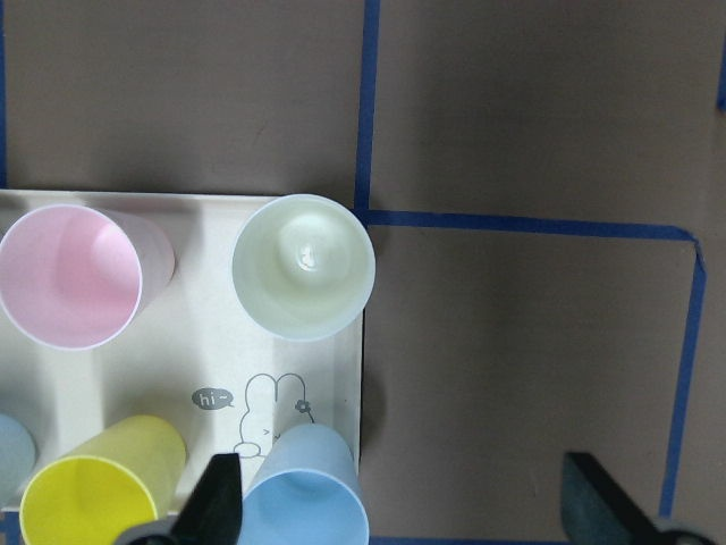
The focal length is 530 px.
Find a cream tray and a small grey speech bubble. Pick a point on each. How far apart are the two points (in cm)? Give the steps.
Cream tray: pixel (340, 380), depth ~ 37.0 cm
Small grey speech bubble: pixel (210, 397), depth ~ 36.8 cm
Gap in the image plane ~ 9.2 cm
Depth gap = 37.0 - 36.8 = 0.2 cm
Straight-line distance = sqrt(gap in the image plane**2 + depth gap**2) = sqrt(9.2**2 + 0.2**2) = 9.2 cm
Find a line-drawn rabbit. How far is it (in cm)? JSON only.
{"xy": [272, 418], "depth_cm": 37.3}
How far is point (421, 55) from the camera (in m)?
0.340
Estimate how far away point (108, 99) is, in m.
0.338
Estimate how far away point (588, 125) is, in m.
0.350
